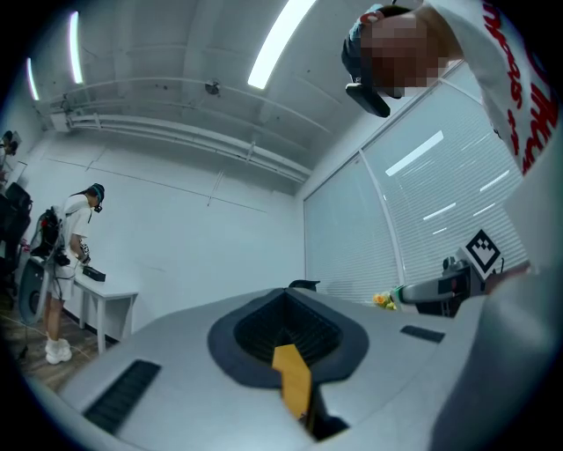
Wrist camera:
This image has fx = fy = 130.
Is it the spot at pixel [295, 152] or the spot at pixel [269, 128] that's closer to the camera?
The spot at pixel [269, 128].

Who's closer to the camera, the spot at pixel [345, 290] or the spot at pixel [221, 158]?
The spot at pixel [345, 290].

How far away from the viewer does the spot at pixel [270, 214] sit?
About 2.04 m.

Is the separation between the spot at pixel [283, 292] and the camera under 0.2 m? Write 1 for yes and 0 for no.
1

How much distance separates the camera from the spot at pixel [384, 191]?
About 0.90 m.

